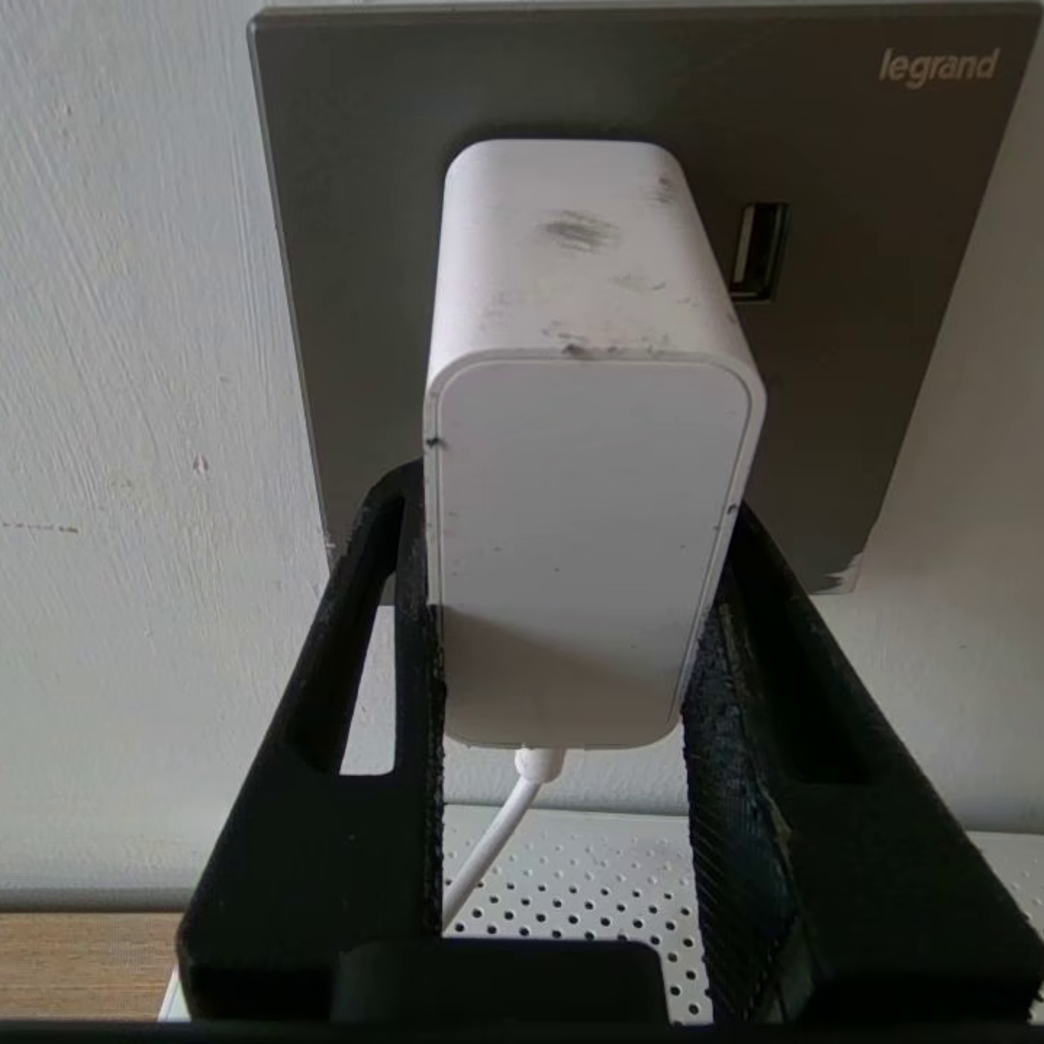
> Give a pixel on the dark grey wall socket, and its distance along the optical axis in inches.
844,364, 5.4 inches
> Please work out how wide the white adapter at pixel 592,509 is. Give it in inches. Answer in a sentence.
A gripper closing on the white adapter at pixel 592,509 needs an opening of about 1.2 inches.
